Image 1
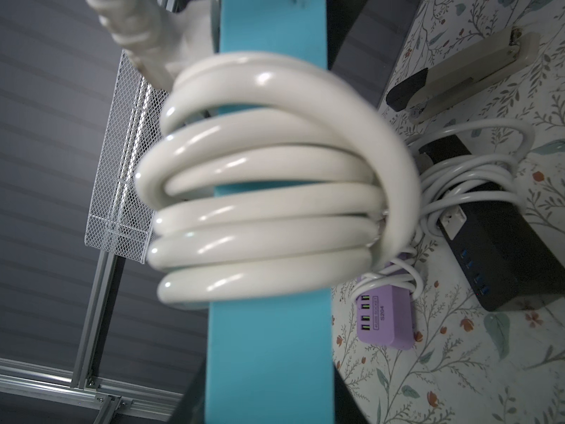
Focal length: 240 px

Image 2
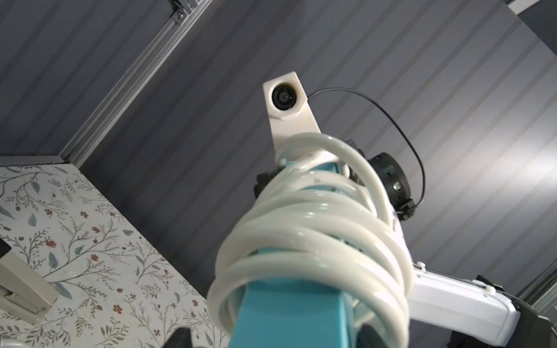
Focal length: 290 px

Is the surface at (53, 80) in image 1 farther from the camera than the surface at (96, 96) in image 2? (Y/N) N.
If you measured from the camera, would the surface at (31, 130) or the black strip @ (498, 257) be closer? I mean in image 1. The black strip @ (498, 257).
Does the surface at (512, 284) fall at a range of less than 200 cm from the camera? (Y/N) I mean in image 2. Y.
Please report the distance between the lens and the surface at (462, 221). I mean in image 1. 20.8 cm.
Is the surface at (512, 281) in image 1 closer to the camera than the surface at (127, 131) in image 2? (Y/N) Y.
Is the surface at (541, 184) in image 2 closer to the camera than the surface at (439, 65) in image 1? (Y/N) N.
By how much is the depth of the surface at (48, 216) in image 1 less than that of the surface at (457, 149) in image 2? 20.9 cm.
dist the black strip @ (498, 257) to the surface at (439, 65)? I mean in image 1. 23.4 cm.
